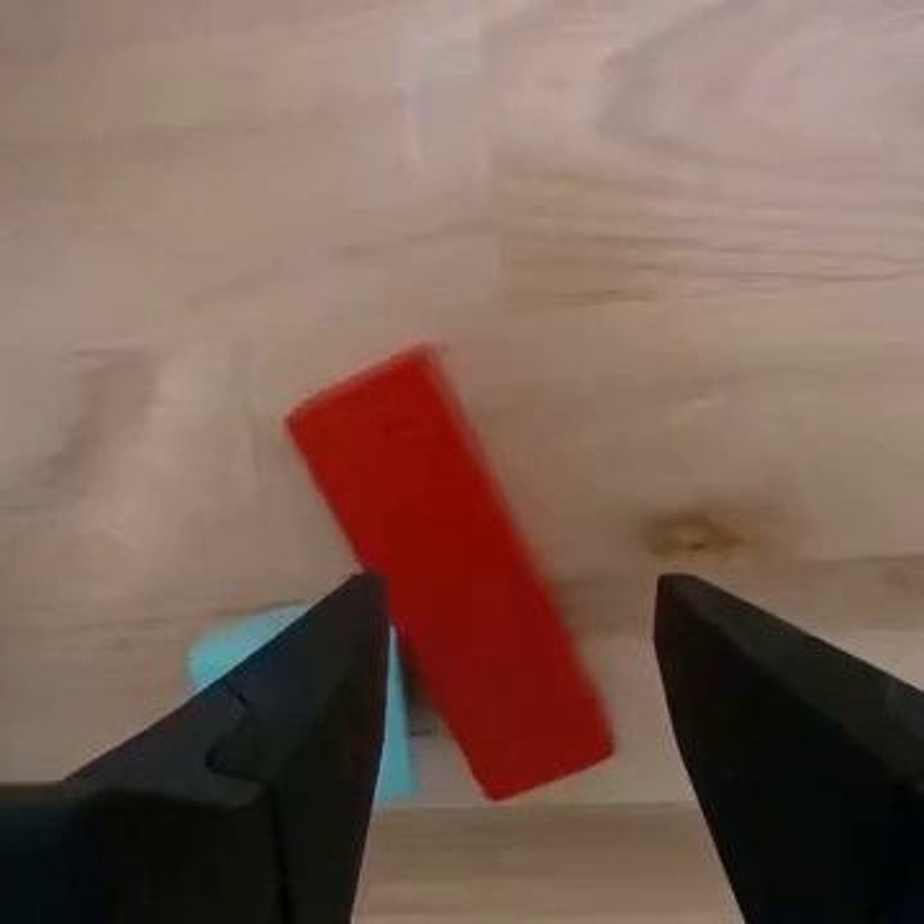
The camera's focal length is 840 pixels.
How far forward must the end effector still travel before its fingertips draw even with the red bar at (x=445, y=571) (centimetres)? Approximately 3 cm.
